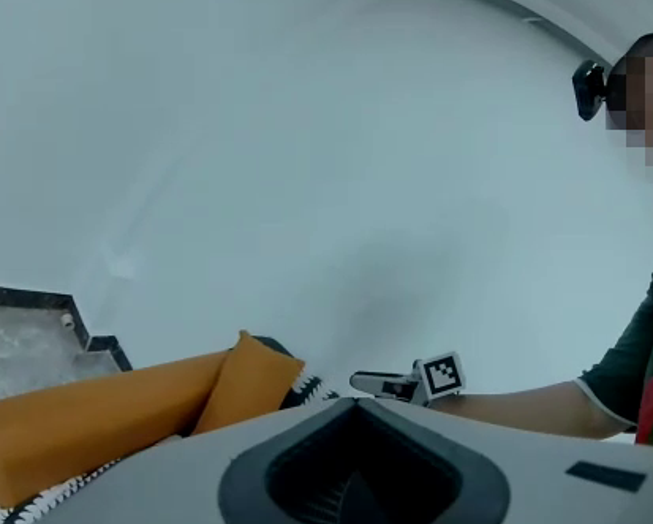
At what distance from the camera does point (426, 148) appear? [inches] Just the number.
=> 28.6
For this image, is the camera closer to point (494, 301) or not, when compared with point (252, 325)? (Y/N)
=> Y.
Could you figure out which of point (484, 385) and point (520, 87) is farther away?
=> point (520, 87)
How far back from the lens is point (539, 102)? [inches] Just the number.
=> 26.3
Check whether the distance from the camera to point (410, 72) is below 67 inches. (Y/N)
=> Y.
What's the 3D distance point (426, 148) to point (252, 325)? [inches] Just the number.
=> 32.3
